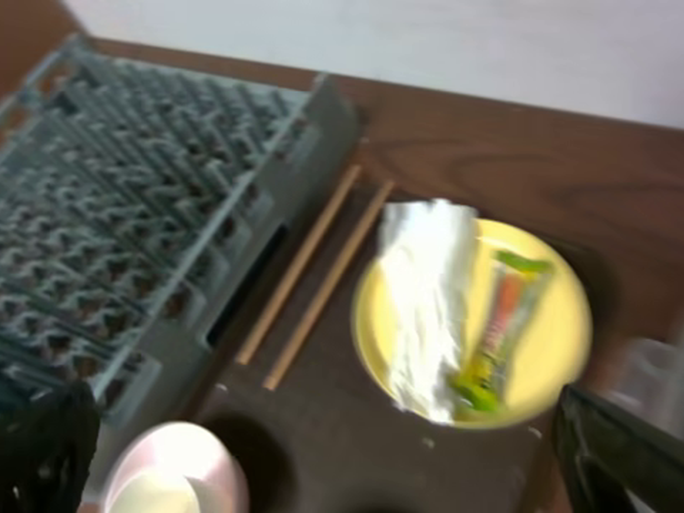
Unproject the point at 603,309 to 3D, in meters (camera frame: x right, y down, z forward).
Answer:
(0.211, 0.043, 0.383)

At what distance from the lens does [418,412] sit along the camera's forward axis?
0.376 metres

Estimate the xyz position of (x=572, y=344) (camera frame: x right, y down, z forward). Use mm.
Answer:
(174, 66, 358)

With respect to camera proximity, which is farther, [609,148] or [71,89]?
[71,89]

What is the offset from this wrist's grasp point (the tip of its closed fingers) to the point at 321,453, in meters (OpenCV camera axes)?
(-0.013, 0.130, 0.289)

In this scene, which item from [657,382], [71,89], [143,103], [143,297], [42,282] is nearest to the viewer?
[657,382]

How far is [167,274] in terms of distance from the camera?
1.674ft

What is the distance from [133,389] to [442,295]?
11.11 inches

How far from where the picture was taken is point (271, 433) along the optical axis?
1.323 ft

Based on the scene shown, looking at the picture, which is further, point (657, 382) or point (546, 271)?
point (546, 271)

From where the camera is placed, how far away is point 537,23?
42.2 cm

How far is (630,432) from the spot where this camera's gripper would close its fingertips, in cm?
5.5

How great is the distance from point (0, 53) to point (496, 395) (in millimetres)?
956

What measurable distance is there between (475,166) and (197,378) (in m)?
0.352

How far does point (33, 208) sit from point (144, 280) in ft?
0.852

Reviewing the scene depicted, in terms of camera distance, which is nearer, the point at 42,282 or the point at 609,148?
the point at 609,148

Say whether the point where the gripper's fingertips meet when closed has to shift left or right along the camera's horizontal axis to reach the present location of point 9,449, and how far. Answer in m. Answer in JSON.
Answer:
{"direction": "left", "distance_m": 0.047}

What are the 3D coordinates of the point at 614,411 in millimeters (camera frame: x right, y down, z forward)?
(46, 26, 81)

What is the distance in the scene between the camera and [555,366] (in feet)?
1.177

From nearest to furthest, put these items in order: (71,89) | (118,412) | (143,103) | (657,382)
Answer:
(657,382), (118,412), (143,103), (71,89)

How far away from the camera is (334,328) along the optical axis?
436 millimetres

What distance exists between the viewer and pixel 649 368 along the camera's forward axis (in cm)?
35.0

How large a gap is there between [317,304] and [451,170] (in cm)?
20.0

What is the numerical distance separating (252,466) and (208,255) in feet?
0.620

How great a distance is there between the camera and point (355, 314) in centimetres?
41.7

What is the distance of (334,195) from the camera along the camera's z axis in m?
0.508

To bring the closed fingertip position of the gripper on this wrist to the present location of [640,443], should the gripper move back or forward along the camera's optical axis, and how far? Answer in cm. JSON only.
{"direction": "back", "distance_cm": 2.3}
